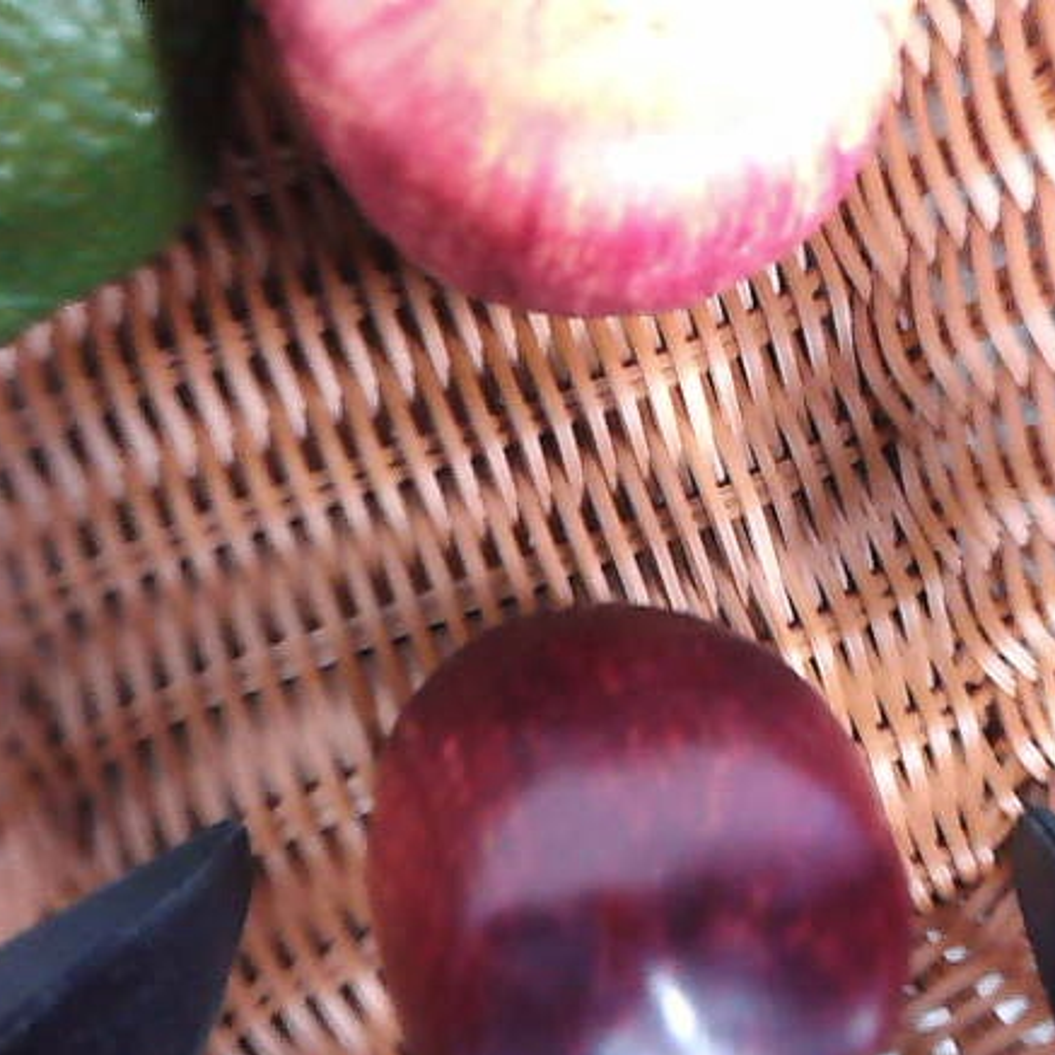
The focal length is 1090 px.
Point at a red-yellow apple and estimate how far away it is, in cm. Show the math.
Pixel: (592, 133)
Endpoints: (327, 158), (863, 158)
Size in pixels = 863 - 327 = 536 px
Physical size ≈ 5.4 cm
Distance = focal length × physical size / size in pixels = 1090 × 5.4 / 536 = 11.0 cm
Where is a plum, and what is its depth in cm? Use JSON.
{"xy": [643, 882], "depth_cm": 10.7}
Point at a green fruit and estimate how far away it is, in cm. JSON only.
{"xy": [6, 143], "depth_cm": 11.2}
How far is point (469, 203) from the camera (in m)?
0.10
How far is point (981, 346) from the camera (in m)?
0.15
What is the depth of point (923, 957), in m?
0.17
